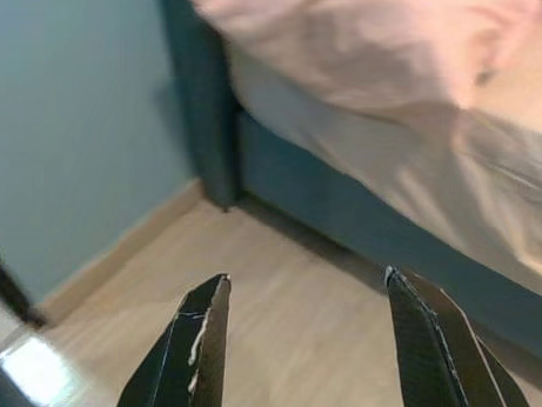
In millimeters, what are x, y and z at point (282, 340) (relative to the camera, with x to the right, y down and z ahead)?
(22, 251, 880)

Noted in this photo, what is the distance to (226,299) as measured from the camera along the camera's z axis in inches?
4.16

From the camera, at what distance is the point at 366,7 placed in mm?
525

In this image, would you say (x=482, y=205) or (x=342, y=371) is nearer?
(x=482, y=205)

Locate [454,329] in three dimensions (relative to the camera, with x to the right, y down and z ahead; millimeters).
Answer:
(32, 22, 83)

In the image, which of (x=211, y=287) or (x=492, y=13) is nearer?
(x=211, y=287)

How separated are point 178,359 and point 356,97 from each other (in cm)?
55.4

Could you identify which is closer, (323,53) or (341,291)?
(323,53)

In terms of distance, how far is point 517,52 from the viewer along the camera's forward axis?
635 millimetres

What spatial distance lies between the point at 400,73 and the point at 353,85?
6.8 centimetres

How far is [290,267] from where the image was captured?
98.6 cm

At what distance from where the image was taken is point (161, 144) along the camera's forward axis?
93.9cm

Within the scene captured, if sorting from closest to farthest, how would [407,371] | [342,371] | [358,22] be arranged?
[407,371]
[358,22]
[342,371]

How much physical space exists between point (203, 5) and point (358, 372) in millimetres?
637

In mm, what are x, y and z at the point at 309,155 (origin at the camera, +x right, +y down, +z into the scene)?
(65, -79, 804)

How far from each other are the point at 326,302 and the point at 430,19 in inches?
22.68

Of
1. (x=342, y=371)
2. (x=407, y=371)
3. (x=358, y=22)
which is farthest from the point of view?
(x=342, y=371)

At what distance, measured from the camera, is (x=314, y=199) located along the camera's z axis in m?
0.860

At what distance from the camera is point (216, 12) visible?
59.6 centimetres

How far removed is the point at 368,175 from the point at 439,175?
0.360ft

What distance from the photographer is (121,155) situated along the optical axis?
34.44 inches

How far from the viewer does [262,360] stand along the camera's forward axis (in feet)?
2.818

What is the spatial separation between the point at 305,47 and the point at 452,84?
18.2cm
